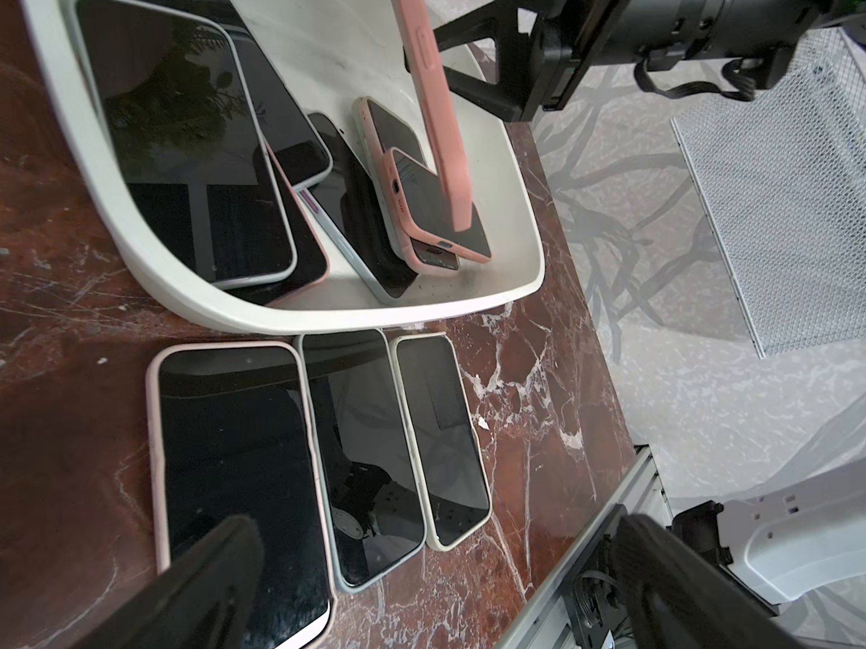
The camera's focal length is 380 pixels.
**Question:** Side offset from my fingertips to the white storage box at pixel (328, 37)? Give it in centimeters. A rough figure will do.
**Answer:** Looks like 10 centimeters left.

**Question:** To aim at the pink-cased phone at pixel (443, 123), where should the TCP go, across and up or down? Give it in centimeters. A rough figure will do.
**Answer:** 0 centimeters right and 9 centimeters up should do it.

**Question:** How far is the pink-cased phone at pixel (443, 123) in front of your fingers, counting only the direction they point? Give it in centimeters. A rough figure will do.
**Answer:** 11 centimeters from the fingertips.

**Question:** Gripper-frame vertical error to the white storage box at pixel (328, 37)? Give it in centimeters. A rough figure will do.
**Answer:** 15 centimeters up relative to the gripper axis.

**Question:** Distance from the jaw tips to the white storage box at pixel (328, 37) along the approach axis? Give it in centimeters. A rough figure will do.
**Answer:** Approximately 34 centimeters.

